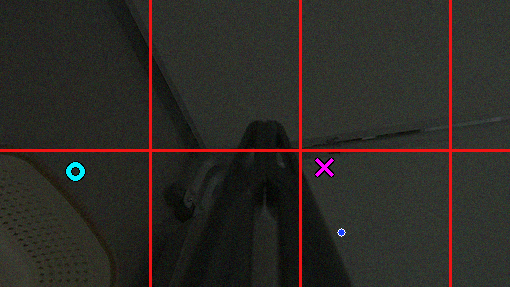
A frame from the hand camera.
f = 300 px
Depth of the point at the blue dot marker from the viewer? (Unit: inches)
The camera is 45.2 inches from the point at the blue dot marker.
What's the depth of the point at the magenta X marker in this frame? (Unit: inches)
That's 37.6 inches.
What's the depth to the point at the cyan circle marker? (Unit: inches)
23.3 inches.
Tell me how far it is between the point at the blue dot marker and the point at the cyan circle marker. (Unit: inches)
roughly 36.6 inches
